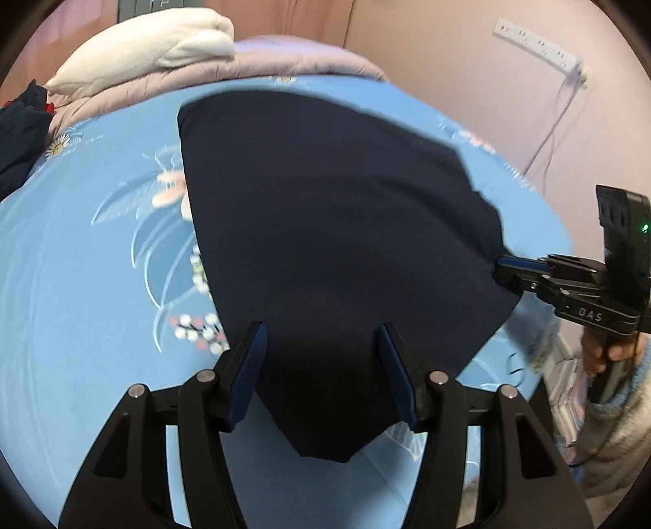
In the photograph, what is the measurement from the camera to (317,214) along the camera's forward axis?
0.154 m

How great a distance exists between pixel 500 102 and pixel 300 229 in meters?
1.030

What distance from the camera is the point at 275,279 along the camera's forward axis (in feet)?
0.445

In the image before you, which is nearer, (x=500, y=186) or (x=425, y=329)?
(x=425, y=329)

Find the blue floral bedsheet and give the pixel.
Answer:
(81, 285)

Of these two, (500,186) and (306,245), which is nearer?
(306,245)

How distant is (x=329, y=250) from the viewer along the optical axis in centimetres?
14.4

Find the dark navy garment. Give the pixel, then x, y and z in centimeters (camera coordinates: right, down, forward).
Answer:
[334, 244], at (0.6, -1.3, 14.5)

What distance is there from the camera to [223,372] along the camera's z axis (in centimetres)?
7.5

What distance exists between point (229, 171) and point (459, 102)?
3.509ft

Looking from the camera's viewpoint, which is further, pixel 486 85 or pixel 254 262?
pixel 486 85

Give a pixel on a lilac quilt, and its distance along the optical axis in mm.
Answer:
(261, 61), 454 mm

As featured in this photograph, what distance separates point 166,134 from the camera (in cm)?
26.9

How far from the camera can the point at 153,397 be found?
61 mm

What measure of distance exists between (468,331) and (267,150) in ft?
0.644

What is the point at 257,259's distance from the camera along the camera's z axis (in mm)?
142

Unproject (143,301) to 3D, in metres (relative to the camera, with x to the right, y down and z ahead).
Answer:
(-0.116, 0.023, 0.130)

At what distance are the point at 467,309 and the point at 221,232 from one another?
16.8cm

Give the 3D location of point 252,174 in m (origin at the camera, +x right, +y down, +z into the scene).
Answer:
(-0.051, -0.067, 0.169)

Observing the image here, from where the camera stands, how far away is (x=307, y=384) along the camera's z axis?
11.2 centimetres
